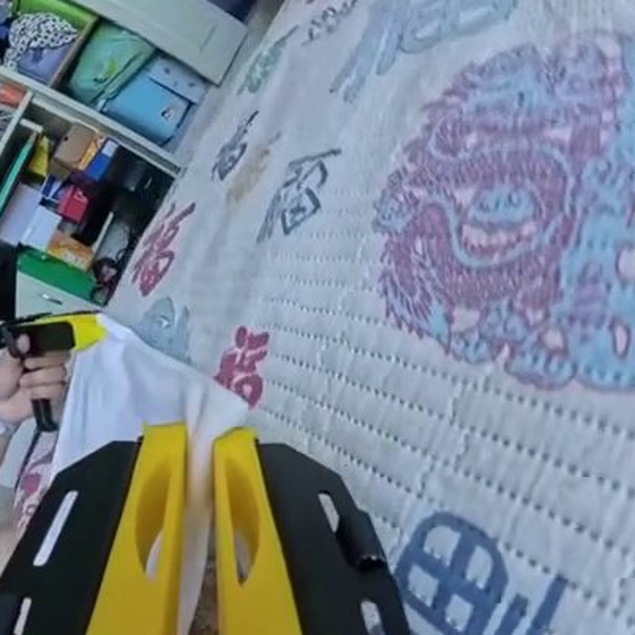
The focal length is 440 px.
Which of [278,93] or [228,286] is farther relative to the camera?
[278,93]

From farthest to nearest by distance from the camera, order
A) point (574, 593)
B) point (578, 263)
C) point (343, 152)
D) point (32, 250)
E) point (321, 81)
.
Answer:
1. point (32, 250)
2. point (321, 81)
3. point (343, 152)
4. point (578, 263)
5. point (574, 593)

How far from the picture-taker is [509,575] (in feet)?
0.335

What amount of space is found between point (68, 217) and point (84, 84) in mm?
638

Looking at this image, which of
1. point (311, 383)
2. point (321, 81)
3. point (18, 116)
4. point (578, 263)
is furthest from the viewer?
point (18, 116)

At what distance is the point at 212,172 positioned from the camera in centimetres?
43.7

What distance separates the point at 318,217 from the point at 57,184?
2.138 metres

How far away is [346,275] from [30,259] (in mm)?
2023

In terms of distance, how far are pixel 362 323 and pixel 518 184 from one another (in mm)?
81

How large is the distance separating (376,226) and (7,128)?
1938mm

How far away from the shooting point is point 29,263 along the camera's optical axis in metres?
1.717

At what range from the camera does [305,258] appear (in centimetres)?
23.1

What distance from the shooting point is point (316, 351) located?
19.8 centimetres

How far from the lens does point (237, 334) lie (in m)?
0.241

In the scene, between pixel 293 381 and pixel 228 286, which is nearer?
pixel 293 381

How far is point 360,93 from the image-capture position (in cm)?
26.9

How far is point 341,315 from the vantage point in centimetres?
19.5

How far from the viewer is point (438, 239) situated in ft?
0.579

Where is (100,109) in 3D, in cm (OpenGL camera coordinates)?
(-87.3, 96.4, -173.9)

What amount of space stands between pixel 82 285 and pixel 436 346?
6.863ft

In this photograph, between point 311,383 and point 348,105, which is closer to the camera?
point 311,383

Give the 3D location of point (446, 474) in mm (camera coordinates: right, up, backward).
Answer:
(41, -46, -131)

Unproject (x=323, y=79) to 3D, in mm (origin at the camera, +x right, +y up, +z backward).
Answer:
(12, 179, -324)
